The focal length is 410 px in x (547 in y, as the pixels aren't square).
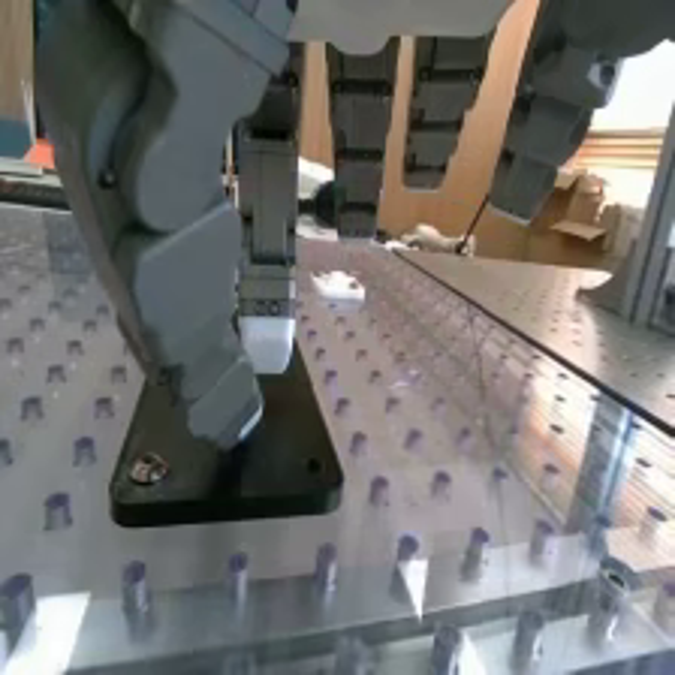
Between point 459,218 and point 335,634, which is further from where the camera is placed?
point 459,218

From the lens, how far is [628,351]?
32.0 cm

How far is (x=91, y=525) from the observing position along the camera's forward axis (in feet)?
0.370

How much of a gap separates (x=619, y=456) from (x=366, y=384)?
0.116 m

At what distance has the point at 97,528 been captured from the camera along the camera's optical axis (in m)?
0.112

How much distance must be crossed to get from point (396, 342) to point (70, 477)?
0.185 metres

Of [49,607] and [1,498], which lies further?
[1,498]

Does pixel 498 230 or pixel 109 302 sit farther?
pixel 498 230

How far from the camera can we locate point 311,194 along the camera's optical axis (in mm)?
1221

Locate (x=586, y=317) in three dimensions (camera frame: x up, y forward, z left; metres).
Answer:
(0.013, 0.395, -0.235)

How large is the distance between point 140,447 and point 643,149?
338.9cm

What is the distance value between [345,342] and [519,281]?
337 mm

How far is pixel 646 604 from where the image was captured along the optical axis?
0.380ft

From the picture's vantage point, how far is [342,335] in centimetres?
26.2

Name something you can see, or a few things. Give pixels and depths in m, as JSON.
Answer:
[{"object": "smaller nut", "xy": [149, 468], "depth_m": 0.122}]

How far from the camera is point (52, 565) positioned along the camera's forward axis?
0.333 ft

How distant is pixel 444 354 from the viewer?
26.0 cm

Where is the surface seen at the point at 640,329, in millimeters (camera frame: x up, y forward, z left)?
(4, 380, -277)
